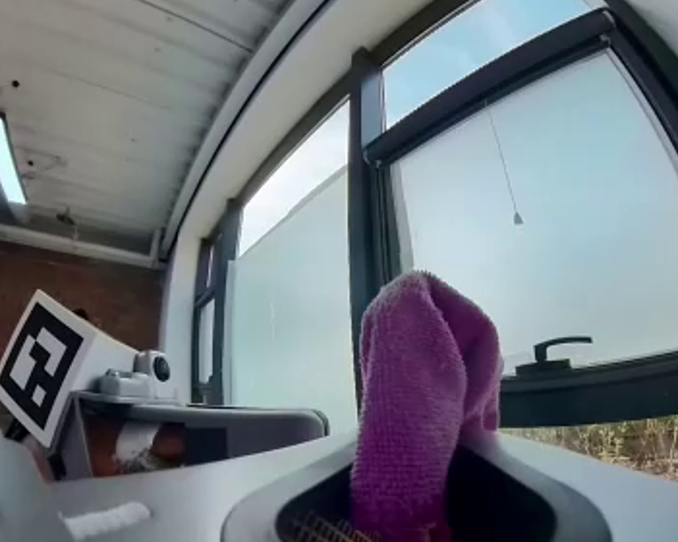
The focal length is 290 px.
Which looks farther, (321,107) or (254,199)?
(254,199)

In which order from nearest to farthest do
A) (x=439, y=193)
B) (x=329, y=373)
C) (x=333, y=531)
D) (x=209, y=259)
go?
1. (x=333, y=531)
2. (x=439, y=193)
3. (x=329, y=373)
4. (x=209, y=259)

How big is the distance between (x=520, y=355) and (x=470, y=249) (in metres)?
0.305

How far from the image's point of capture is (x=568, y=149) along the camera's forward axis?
20.39 inches

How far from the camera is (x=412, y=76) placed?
1086 mm

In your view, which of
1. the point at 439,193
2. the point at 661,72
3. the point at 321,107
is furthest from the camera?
the point at 321,107

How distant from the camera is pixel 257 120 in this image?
180.6cm

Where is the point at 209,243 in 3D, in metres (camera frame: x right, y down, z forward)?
(-1.464, -0.305, 3.368)

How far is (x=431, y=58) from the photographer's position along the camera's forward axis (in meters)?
1.014

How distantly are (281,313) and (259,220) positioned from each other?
2.694ft

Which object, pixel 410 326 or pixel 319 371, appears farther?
pixel 319 371

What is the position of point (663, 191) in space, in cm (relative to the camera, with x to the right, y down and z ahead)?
(62.6, -17.9, 34.3)

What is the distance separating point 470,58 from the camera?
2.778 feet

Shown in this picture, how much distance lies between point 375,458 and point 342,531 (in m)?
0.029

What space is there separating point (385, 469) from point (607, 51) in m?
0.938

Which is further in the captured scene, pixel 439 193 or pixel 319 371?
pixel 319 371

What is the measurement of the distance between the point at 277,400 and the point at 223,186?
181.5 cm

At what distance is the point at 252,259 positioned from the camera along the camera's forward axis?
2.127 meters

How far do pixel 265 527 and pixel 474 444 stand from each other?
0.187ft

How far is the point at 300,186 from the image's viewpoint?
5.522 feet

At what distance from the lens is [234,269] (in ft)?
8.013

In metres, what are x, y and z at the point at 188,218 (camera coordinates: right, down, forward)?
(-1.573, -0.535, 3.055)

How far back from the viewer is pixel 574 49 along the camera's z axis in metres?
0.477
